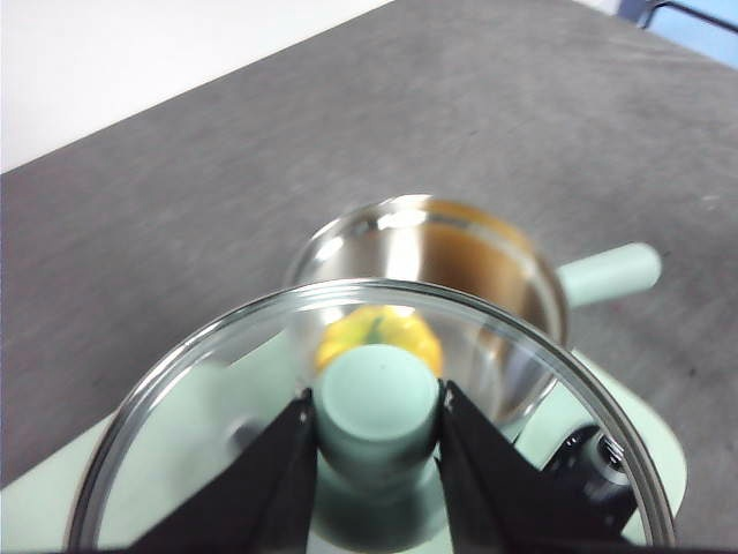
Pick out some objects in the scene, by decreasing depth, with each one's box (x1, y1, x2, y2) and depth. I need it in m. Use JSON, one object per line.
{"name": "metal saucepan", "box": [286, 195, 661, 427], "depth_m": 0.321}
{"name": "yellow toy", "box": [315, 306, 443, 377], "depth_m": 0.191}

